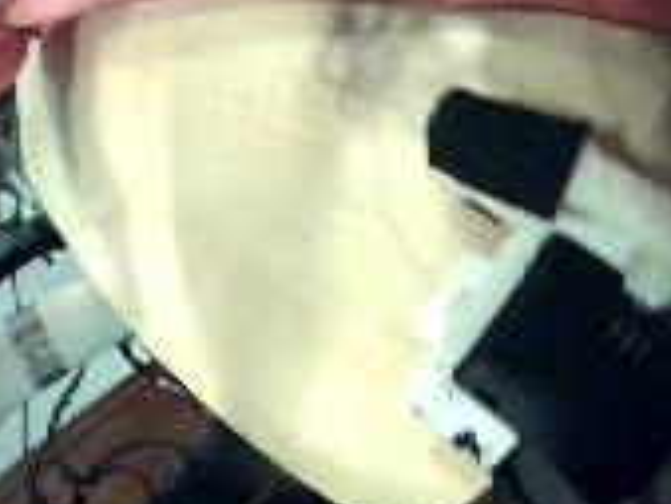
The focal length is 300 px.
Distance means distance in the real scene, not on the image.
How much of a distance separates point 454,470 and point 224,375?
0.13m

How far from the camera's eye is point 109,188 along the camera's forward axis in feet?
0.53

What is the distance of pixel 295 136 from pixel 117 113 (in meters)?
0.12

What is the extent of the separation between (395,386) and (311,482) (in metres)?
0.14

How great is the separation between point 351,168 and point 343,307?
0.04 metres

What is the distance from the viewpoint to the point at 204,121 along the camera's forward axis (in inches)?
3.74

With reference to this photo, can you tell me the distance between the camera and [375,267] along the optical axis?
81 millimetres

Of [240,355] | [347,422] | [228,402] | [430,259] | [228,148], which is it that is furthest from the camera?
[228,402]

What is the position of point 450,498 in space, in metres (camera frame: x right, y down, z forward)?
(0.051, 0.113, 0.104)

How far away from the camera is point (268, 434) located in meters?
0.17

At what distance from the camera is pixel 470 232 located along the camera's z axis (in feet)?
0.21

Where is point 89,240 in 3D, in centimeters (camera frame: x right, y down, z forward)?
(-22.6, -1.3, 22.9)

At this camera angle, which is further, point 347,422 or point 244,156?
point 347,422

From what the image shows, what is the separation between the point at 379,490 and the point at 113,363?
6.022ft

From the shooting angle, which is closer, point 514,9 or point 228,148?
point 514,9

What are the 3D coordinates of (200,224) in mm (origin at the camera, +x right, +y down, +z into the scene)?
(-55, -12, 117)

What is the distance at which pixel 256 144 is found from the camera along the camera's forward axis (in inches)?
3.42

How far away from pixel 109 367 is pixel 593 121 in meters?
1.94

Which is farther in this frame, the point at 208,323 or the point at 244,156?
the point at 208,323

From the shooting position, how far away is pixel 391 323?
8.5 cm

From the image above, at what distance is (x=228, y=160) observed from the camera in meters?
0.10

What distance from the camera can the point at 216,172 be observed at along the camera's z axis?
10.1 centimetres

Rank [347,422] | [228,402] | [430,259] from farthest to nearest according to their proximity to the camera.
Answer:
[228,402] > [347,422] > [430,259]
